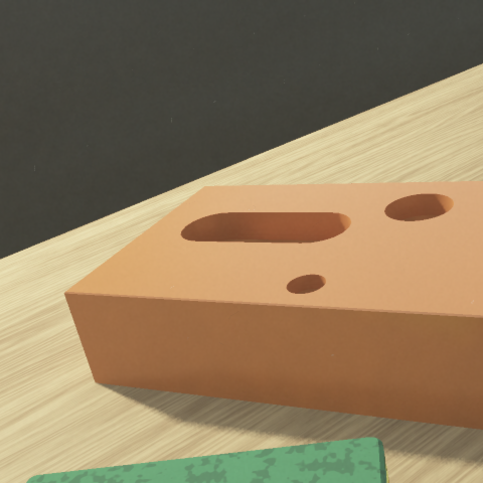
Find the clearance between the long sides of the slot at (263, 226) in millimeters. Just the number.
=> 29
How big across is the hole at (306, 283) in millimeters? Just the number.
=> 14
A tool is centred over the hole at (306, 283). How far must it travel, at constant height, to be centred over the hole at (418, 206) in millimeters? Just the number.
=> 68
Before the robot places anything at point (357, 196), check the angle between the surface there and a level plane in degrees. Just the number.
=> 0
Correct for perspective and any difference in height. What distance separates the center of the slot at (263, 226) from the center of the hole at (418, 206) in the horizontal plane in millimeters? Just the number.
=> 64
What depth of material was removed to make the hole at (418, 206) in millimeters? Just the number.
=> 10
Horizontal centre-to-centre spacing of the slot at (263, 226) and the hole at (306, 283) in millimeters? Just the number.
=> 60
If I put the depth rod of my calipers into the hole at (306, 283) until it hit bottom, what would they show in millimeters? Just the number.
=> 6
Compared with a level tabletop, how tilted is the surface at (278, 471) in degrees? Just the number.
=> 0
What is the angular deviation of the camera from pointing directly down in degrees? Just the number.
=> 67
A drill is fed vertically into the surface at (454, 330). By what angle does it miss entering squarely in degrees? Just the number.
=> 90
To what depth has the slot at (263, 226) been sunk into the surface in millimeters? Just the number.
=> 13
